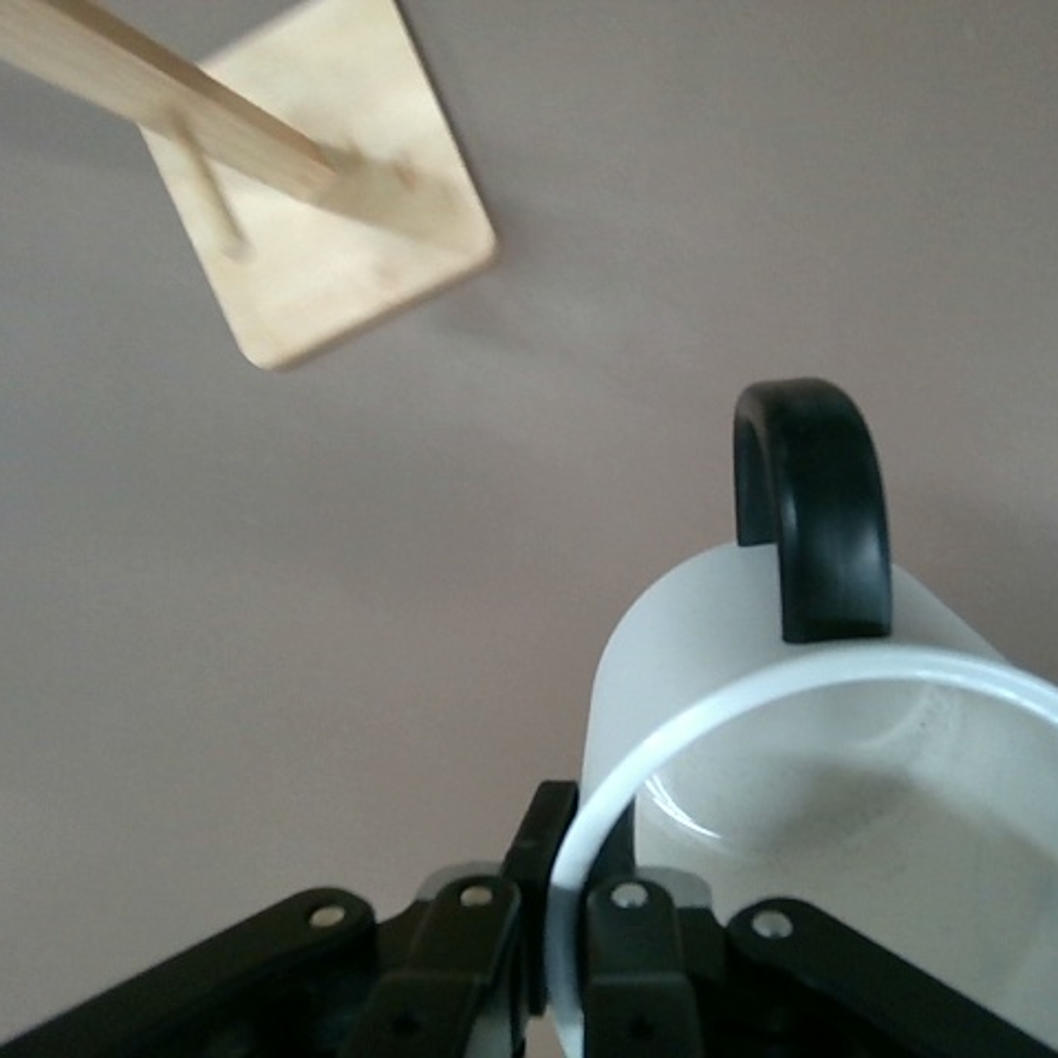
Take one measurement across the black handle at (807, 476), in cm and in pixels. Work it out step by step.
True size ≈ 4.0 cm
Edges: (801, 381), (820, 642)
Size in pixels = √((820 − 801)² + (642 − 381)²) = 262 px
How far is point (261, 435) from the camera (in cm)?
49.7
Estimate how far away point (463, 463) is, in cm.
48.2
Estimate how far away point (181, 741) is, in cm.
53.2
